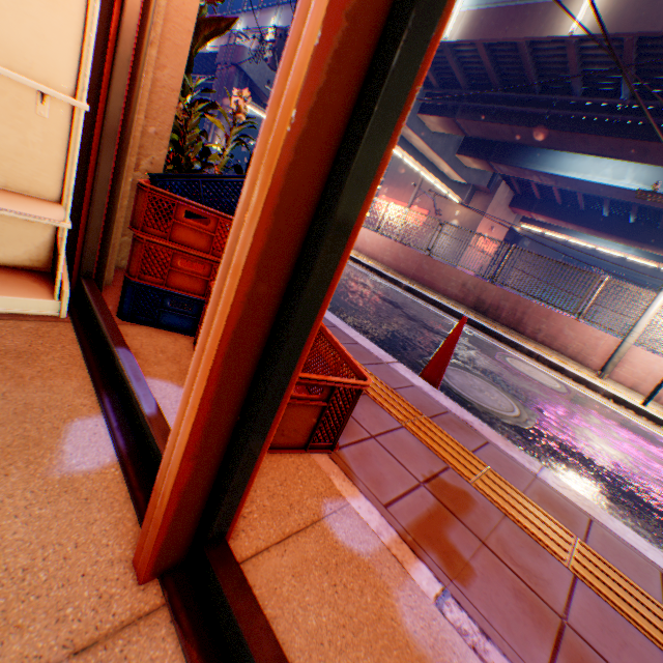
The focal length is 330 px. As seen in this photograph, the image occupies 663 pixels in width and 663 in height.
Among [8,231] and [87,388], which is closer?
[87,388]

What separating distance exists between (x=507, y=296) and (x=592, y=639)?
10.1 m

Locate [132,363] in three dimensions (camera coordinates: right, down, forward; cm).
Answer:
(-84, 13, 140)

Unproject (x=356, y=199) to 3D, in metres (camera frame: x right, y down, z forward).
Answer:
(0.05, -0.24, 0.60)

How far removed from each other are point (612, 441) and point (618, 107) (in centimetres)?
1527

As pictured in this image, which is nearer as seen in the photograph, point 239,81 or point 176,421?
point 176,421

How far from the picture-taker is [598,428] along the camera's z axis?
473 centimetres

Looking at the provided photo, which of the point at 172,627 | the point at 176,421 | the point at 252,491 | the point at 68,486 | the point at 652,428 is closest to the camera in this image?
the point at 176,421

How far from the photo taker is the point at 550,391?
570 cm

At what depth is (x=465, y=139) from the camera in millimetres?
22484

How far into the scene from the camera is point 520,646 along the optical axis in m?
1.09

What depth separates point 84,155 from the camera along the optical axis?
1.75 m

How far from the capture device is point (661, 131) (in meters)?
12.1

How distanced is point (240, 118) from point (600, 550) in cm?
370

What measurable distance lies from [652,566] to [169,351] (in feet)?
9.44

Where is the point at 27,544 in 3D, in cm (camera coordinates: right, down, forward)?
(-76, 53, 82)

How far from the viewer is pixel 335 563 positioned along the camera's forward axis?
1098 mm

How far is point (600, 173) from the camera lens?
17531 millimetres

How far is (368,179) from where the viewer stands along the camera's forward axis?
0.60 m

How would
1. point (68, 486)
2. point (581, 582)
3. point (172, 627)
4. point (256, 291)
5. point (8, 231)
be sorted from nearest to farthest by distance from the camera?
point (256, 291) → point (172, 627) → point (68, 486) → point (581, 582) → point (8, 231)

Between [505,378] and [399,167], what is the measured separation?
115 feet

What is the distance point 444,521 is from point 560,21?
16.9 meters

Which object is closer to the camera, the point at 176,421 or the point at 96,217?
the point at 176,421
